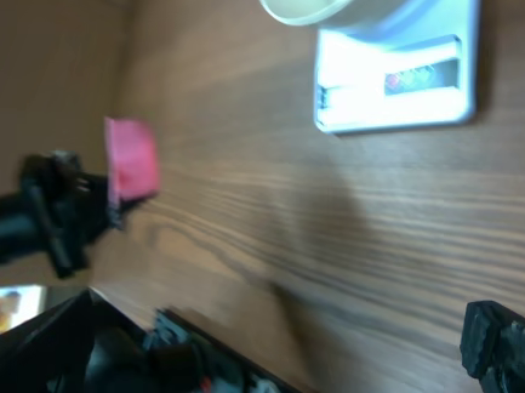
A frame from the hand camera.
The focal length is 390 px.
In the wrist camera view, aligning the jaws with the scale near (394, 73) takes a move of 9.0 cm right and 1.1 cm up.
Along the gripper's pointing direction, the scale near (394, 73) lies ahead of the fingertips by 26.3 cm.
